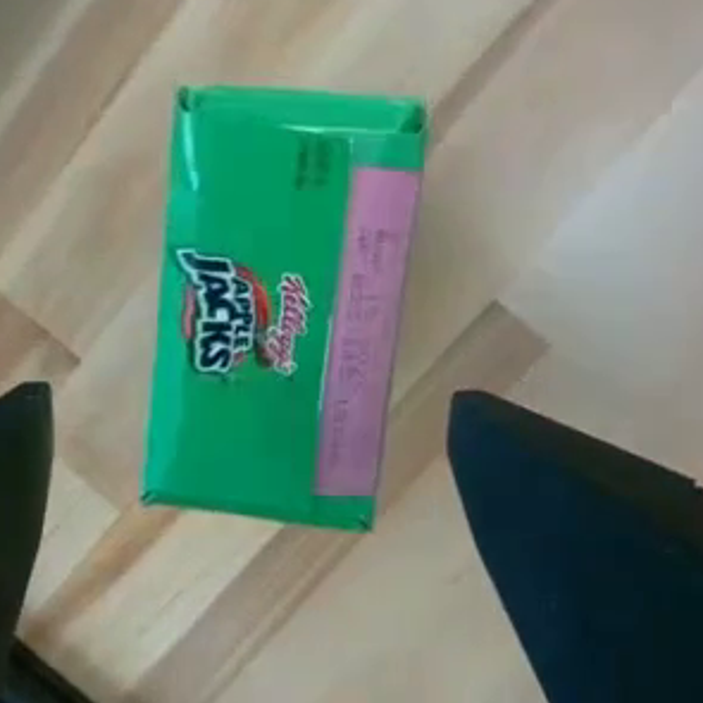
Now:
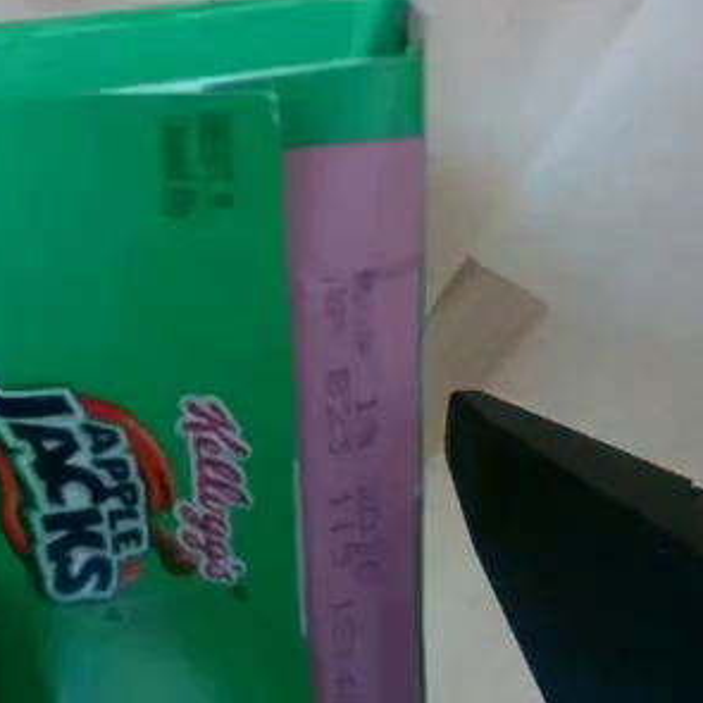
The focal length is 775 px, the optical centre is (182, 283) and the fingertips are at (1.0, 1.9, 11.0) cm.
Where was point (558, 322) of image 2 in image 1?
[557, 357]
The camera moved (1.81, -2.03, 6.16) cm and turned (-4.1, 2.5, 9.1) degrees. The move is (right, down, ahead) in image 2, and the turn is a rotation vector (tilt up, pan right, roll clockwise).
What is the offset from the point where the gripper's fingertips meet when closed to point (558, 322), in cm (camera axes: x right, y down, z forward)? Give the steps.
Same point in image 1: (557, 357)
Lens distortion: small
Without the rotation = (557, 357) rotated by (4.1, -2.5, -9.1) degrees = (518, 244)
Parallax in y = 244 - 322 = -78 px
Pixels from centre = 244 - 283 = -39 px
Depth = (focal length * move down - pixels from centre * move ahead) / parallax = (775 * (-2.03) - (-39) * 6.16) / (-78) = (-1573.25 - (-240.24)) / (-78) = -1333.01 / (-78) = 17.1 cm
Right of the camera = (x - centre x) * depth / focal length = (558 - 182) * 17.1 / 775 = 8.3 cm
Down from the camera = (y - centre y) * depth / focal length = (322 - 283) * 17.1 / 775 = 0.9 cm
Offset = (right, down, depth) - fingertips = (8.3, 0.9, 17.1) - (1.0, 1.9, 11.0) = (7.3, -1.0, 6.1) cm
Between the fingers? no
